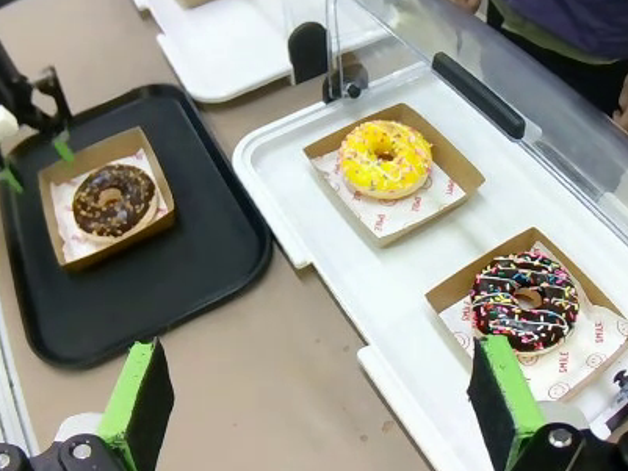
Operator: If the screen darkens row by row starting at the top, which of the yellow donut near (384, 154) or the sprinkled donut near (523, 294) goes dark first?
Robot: the yellow donut
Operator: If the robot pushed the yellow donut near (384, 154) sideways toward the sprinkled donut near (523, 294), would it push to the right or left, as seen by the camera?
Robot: right
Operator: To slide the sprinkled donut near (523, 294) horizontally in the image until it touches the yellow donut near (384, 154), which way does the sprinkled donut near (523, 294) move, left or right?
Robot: left
